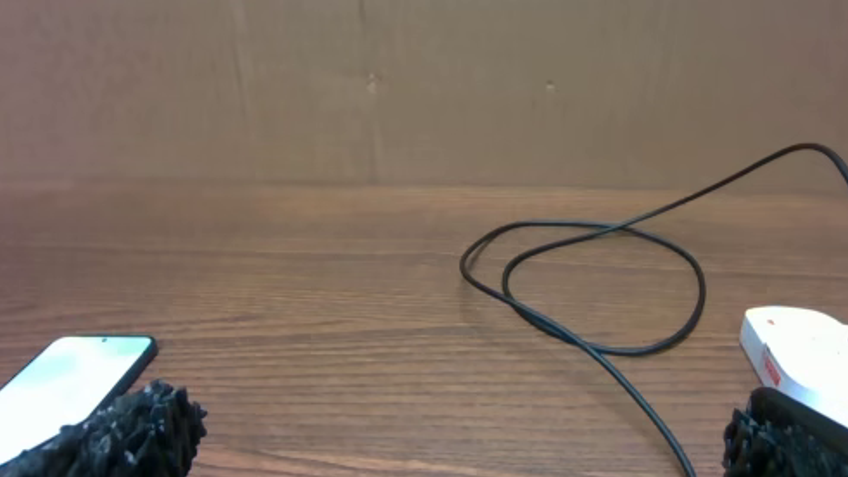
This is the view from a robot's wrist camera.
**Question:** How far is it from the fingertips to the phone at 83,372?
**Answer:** around 371 millimeters

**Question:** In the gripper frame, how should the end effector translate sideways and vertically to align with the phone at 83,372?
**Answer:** left by 252 millimeters / down by 174 millimeters

